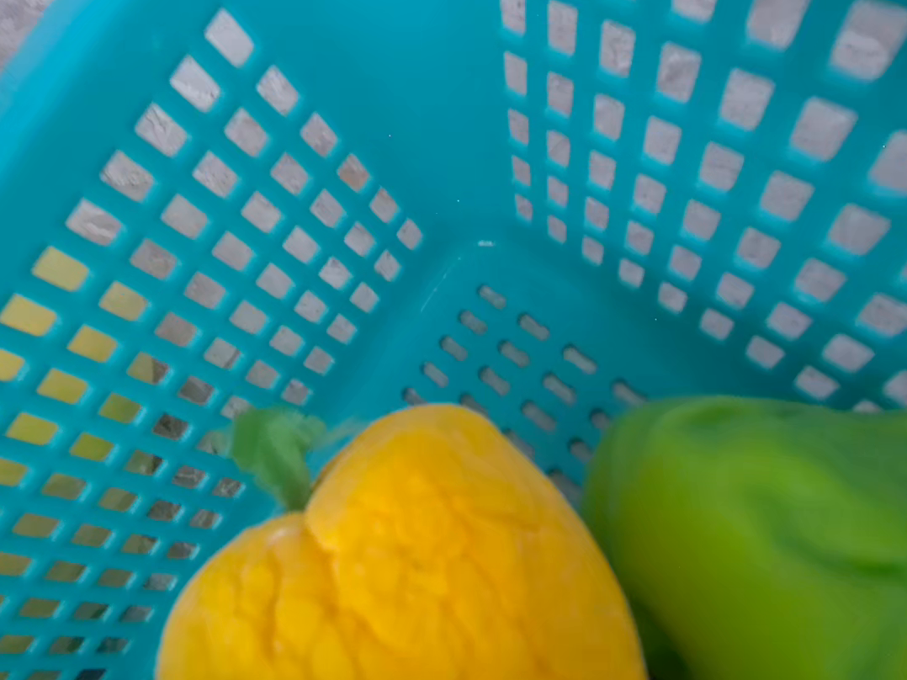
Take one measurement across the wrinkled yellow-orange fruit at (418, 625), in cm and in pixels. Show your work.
True span ≈ 5.4 cm
Endpoints: (166, 625), (633, 625)
Apparent span = 633 - 166 = 467 px
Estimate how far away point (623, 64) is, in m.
0.102
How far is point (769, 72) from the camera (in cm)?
7.8
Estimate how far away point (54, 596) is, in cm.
14.0
